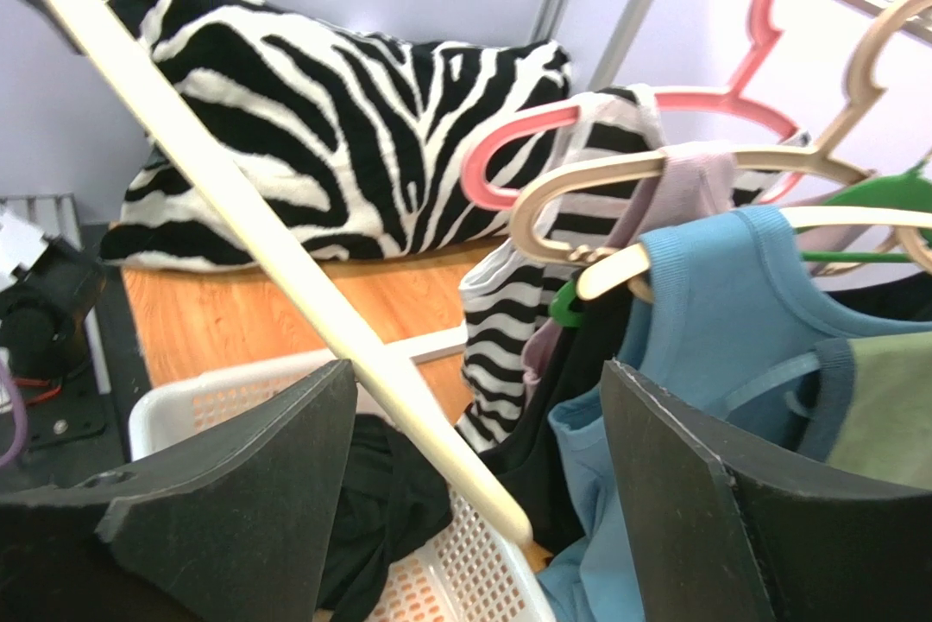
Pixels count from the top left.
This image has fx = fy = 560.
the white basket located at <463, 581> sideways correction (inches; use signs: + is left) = 0.6
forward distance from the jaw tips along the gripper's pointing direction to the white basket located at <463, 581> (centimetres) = 5.1
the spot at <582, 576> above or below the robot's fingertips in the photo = below
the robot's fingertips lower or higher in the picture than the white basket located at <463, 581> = higher
